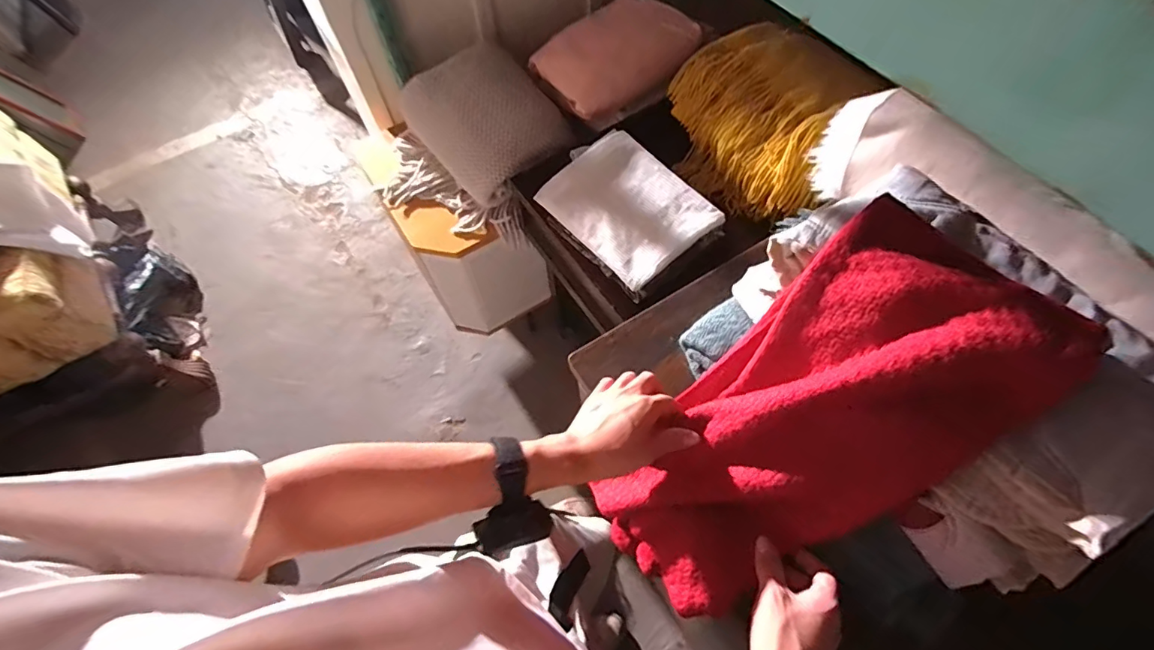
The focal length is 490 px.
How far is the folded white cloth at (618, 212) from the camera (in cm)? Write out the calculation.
Opposite edges: (572, 151), (681, 254)
Real size: about 26.3 cm
Size in pixels = sqrt((681 - 572)^2 + (254 - 151)^2) = 150 px
Depth = focal length * real size / size in pixels = 490 * 26.3 / 150 = 85.9 cm
